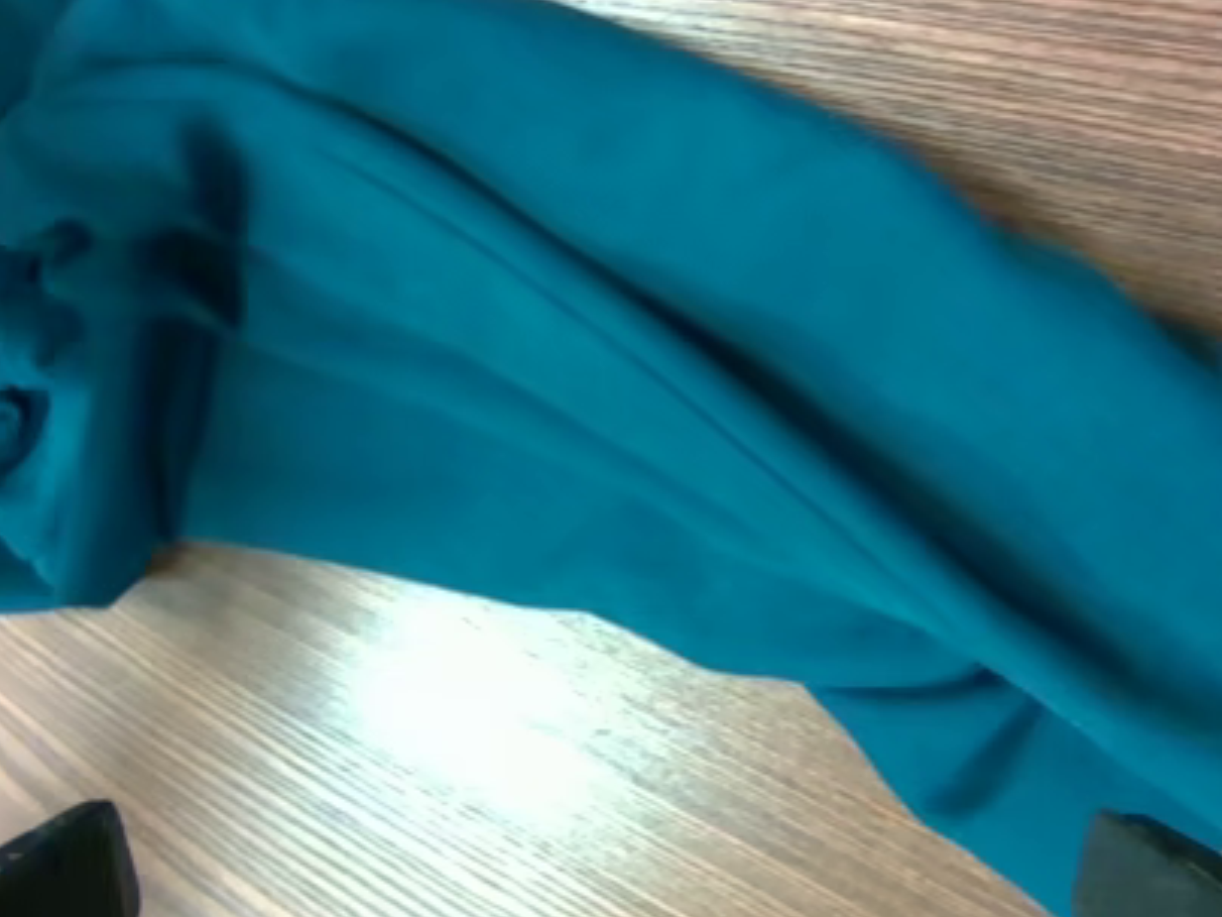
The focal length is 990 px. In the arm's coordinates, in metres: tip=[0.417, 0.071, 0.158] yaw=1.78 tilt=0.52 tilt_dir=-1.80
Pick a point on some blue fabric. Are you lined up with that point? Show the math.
Blue fabric: at (388, 282)
Where the gripper would land: (922, 531)
Offset right in the picture ≈ -0.165 m
Offset up in the picture ≈ 0.054 m
Picture right, in the arm's axes = (cos(yaw), sin(yaw)) = (cos(1.78), sin(1.78)) = (-0.208, 0.978)
Picture up, in the arm's axes = (-sin(yaw), cos(yaw)) = (-0.978, -0.208)
Move = offset right * picture right + offset up * picture up = -0.165 * (-0.208, 0.978) + 0.054 * (-0.978, -0.208) = (-0.018, -0.173) m
Target = tip + move = (0.417, 0.071) + (-0.018, -0.173) = (0.399, -0.102) m
Length of the move = sqrt((-0.018)^2 + (-0.173)^2) = 0.174 m
Lined up (within 0.02 m)? 0.174 >= 0.02, so no
